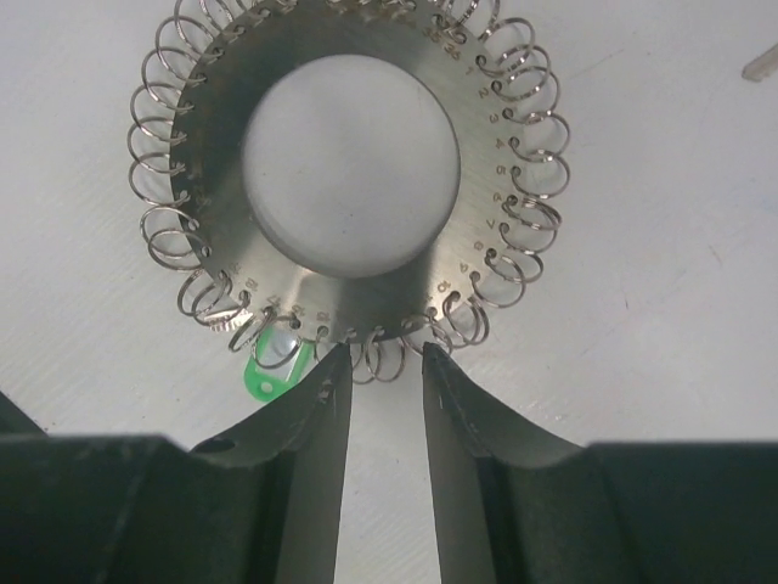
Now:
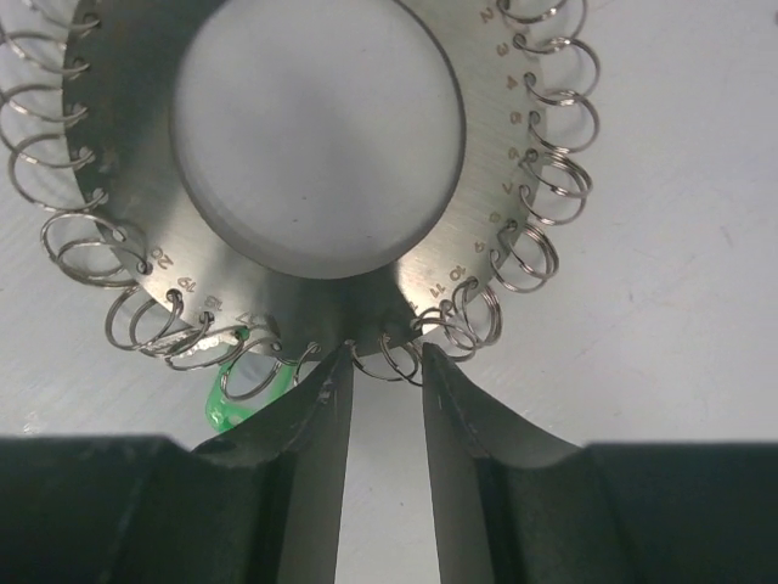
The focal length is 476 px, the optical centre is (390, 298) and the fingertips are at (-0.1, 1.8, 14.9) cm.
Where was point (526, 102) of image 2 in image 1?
[510, 159]
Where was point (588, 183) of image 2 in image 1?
[559, 219]
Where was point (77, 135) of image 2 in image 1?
[177, 152]
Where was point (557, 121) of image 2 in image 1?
[535, 173]
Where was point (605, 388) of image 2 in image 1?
[608, 387]
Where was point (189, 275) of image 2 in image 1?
[237, 261]
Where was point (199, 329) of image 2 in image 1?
[241, 305]
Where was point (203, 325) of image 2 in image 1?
[243, 302]
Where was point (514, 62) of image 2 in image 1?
[503, 128]
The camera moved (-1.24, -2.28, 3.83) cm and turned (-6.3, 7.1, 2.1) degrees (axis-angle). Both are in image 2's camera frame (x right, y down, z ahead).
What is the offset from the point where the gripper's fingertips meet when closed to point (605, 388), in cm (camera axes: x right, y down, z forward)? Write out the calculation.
Match in image 1: (608, 387)
Lens distortion: small
Corrected for the turn = (608, 387) rotated by (6.3, -7.1, -2.1) degrees = (540, 324)
Parallax in x = 540 - 605 = -65 px
Pixels from centre = 540 - 390 = 150 px
Depth = (focal length * move right - pixels from centre * move ahead) / parallax = (476 * (-1.24) - 150 * 3.83) / (-65) = (-590.24 - 574.5) / (-65) = -1164.74 / (-65) = 17.9 cm
Right of the camera = (x - centre x) * depth / focal length = (605 - 390) * 17.9 / 476 = 8.1 cm
Down from the camera = (y - centre y) * depth / focal length = (388 - 298) * 17.9 / 476 = 3.4 cm
Offset = (right, down, depth) - fingertips = (8.1, 3.4, 17.9) - (-0.1, 1.8, 14.9) = (8.2, 1.6, 3.0) cm
If I closed now, would that point be between the fingertips? no
